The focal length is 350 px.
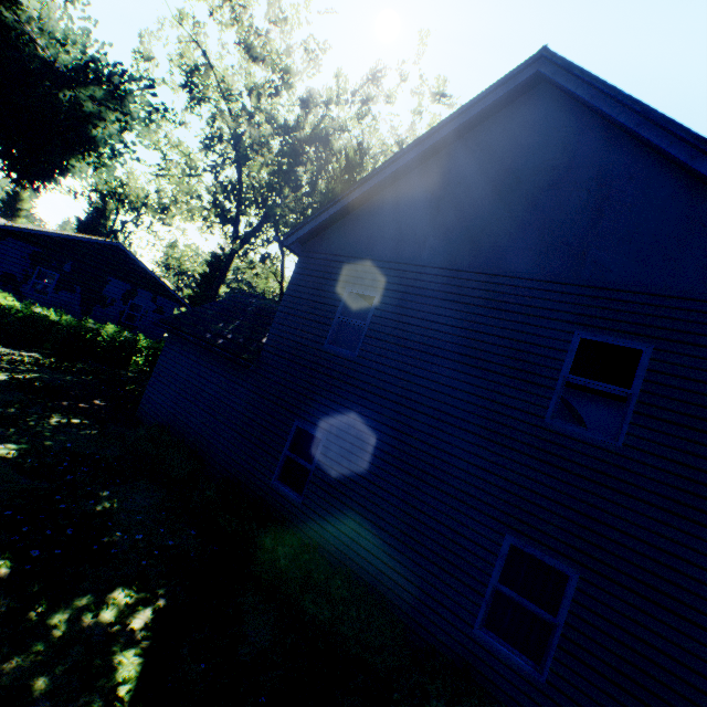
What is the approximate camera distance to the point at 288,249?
32.8 ft

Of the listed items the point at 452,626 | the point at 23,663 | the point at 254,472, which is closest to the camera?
the point at 23,663

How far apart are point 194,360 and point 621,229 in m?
11.4

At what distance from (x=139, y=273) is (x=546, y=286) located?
25597 millimetres

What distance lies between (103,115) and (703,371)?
27.2 m

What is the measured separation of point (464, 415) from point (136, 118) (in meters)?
24.6

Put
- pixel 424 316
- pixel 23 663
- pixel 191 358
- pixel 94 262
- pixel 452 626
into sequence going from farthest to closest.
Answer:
pixel 94 262, pixel 191 358, pixel 424 316, pixel 452 626, pixel 23 663

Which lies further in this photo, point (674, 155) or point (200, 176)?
point (200, 176)

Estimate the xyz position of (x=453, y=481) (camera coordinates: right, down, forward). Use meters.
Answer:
(1.78, 2.27, 6.30)

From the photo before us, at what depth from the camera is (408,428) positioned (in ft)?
23.0

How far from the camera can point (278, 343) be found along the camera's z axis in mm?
9594

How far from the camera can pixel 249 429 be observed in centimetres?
936

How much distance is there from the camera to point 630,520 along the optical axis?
493cm

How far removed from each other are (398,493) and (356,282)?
192 inches

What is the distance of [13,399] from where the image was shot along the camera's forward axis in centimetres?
1012

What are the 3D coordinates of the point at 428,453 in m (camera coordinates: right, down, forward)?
(1.41, 1.89, 6.67)

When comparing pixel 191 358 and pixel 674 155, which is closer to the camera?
pixel 674 155

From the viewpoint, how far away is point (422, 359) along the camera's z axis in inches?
284

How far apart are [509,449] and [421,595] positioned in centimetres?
296

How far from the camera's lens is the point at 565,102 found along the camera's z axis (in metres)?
7.00

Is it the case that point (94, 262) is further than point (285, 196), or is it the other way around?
point (285, 196)

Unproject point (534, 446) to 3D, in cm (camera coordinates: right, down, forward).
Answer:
(295, 152, 577)

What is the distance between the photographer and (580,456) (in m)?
5.41
